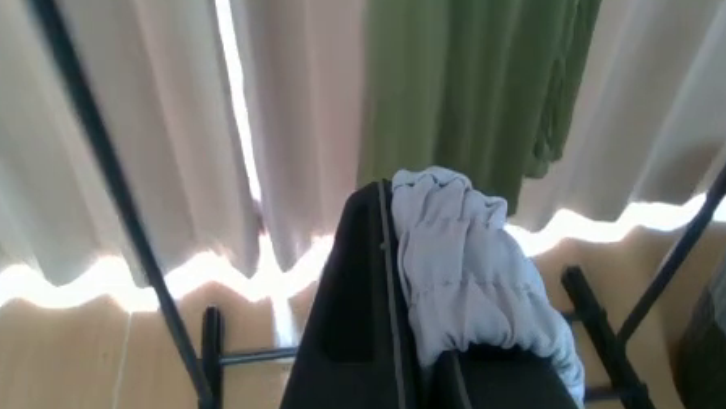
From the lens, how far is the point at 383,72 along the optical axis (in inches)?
29.50

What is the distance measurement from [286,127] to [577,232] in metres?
0.693

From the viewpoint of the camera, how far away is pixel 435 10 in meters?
0.679

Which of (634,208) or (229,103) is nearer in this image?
(229,103)

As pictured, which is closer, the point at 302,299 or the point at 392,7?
the point at 392,7

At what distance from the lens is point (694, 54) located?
0.842 m

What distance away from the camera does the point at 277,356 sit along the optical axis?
0.964 meters

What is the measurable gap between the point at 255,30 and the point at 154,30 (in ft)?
0.413

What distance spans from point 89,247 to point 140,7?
1.692 feet

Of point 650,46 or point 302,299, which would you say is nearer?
point 650,46

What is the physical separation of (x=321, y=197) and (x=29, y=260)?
542mm

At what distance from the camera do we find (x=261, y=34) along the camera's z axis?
2.289 feet

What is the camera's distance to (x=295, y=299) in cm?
105.4

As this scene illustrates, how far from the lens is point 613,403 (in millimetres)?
925

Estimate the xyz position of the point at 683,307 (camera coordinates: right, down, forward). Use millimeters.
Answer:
(652, 209, 1059)

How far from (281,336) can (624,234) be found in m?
0.786

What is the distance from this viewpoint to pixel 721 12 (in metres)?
0.796

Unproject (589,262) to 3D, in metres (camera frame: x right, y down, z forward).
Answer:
(0.486, 0.123, 1.127)

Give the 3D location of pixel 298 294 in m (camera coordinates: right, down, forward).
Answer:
(-0.129, 0.182, 1.062)

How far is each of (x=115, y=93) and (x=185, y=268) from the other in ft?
1.336

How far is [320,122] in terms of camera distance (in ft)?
2.686
